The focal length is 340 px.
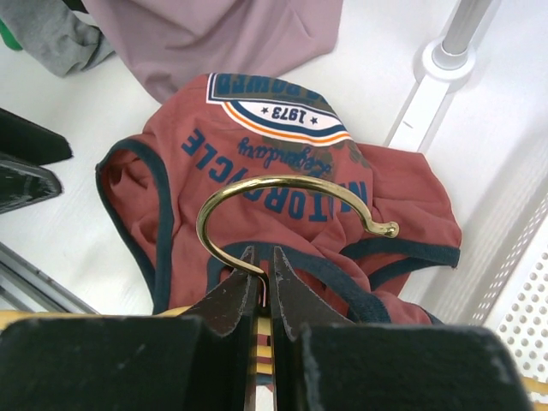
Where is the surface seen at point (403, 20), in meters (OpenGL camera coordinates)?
(0.159, 0.230, -0.407)

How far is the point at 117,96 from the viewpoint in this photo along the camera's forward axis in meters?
0.430

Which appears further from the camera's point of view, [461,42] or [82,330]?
[461,42]

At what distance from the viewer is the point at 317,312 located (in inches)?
3.13

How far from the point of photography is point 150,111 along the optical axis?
41.9 cm

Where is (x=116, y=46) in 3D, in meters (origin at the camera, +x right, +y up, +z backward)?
(-0.156, 0.160, -0.328)

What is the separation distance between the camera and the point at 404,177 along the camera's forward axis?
332 millimetres

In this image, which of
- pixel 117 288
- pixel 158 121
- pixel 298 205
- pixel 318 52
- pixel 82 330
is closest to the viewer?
pixel 82 330

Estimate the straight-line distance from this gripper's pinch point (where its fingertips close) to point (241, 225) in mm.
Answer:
183

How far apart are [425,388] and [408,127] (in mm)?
369

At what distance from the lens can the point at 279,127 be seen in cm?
32.8

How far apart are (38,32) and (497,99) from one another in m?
0.566

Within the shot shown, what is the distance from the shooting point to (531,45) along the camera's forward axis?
1.252ft

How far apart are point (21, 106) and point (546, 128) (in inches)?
25.27

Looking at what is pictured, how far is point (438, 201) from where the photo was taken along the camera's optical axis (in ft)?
1.061

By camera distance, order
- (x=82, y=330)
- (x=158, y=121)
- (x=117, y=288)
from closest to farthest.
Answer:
(x=82, y=330) < (x=158, y=121) < (x=117, y=288)

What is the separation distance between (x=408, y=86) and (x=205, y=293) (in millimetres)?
324

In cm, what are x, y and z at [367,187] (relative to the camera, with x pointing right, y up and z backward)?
(8.6, 1.9, -30.8)

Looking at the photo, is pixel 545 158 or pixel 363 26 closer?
pixel 545 158

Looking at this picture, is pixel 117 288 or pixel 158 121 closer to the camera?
pixel 158 121

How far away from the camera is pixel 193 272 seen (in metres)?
0.342

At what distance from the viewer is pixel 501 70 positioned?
0.380m

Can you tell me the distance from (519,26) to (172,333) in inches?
20.28

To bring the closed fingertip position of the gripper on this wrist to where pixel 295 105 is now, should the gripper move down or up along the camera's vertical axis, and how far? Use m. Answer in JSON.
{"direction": "up", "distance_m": 0.121}

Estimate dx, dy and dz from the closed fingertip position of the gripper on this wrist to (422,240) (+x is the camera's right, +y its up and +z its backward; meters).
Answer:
(0.138, -0.009, -0.153)

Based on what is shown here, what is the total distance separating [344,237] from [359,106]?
172 mm

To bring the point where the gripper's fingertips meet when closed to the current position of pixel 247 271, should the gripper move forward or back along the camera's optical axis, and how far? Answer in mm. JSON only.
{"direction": "back", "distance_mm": 38}
